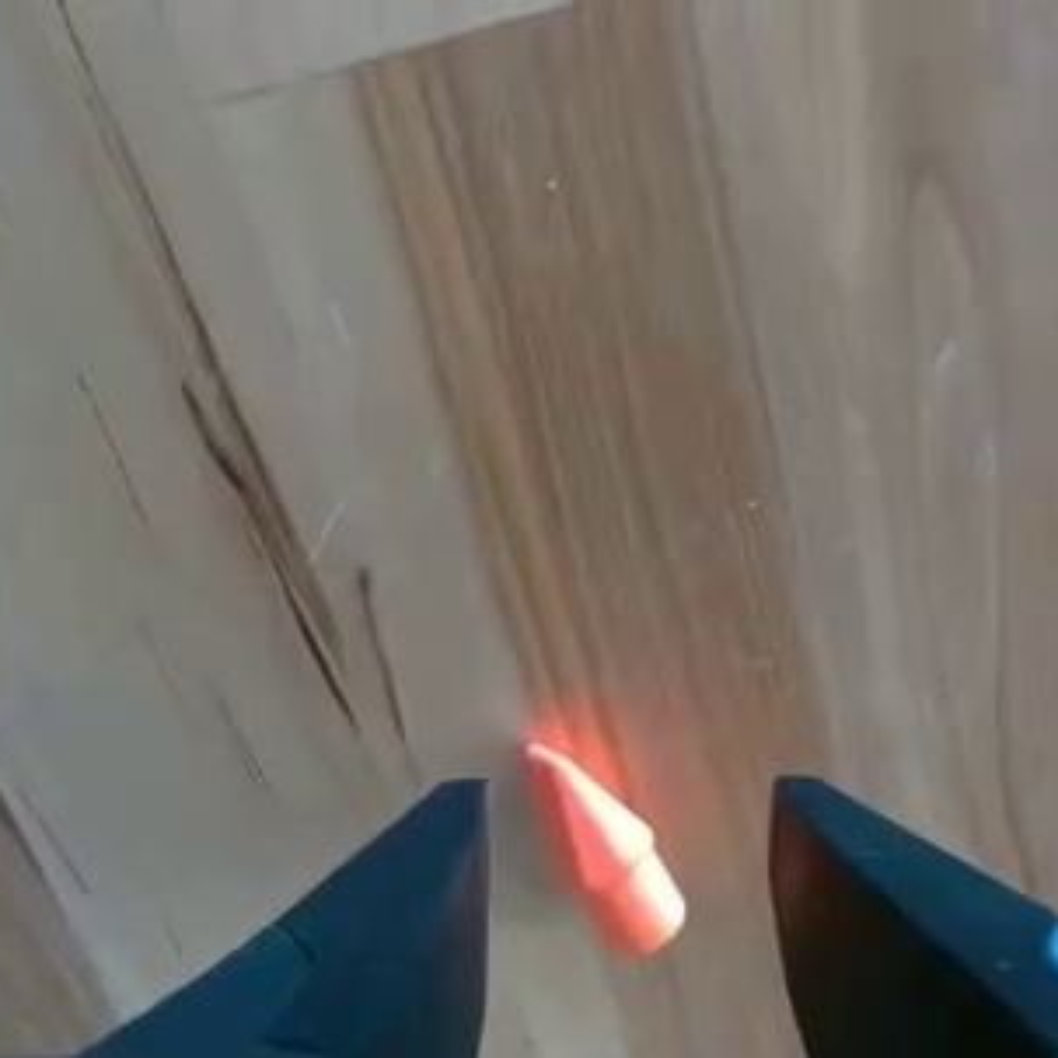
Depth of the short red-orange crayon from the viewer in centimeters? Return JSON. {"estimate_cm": 13.0}
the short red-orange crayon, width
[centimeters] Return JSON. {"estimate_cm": 1.1}
